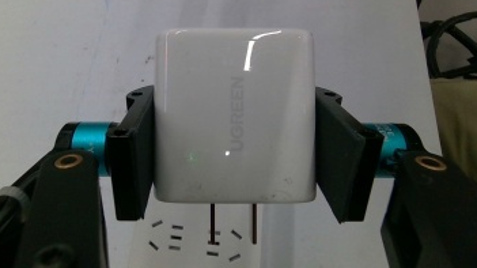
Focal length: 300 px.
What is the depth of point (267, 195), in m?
0.08
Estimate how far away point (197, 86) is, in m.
0.08
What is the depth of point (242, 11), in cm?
29.4
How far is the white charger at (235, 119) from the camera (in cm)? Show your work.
Real span ≈ 4.8 cm
Edge pixels: (235, 29), (235, 202)
Span in the image = 202 - 29 = 173 px
Depth = focal length * real span / span in the image = 300 * 4.8 / 173 = 8.3 cm
